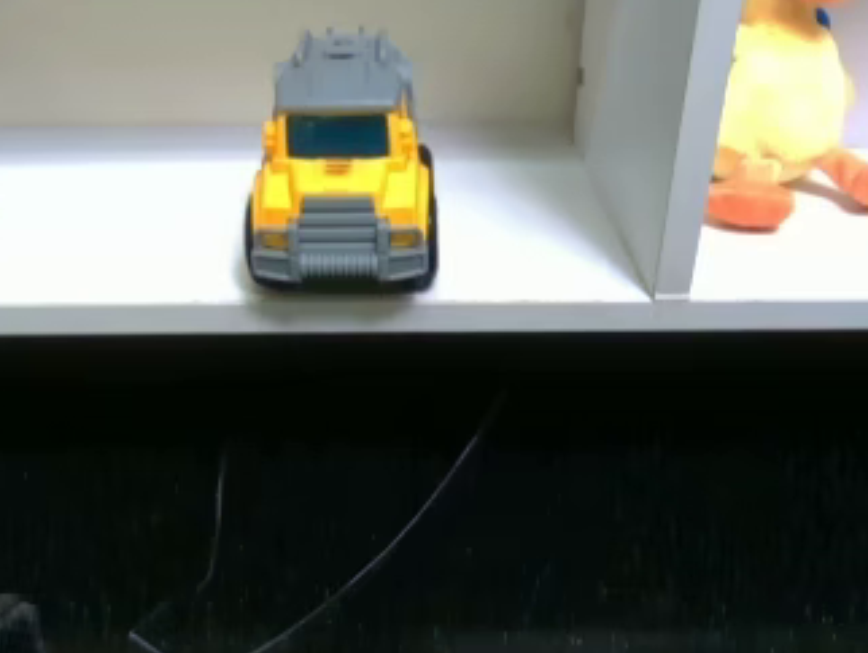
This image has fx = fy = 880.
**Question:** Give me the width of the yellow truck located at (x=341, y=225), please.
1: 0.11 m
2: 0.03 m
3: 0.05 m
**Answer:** 3

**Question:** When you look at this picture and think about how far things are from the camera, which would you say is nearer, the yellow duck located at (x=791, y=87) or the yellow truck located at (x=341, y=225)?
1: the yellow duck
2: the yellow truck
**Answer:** 2

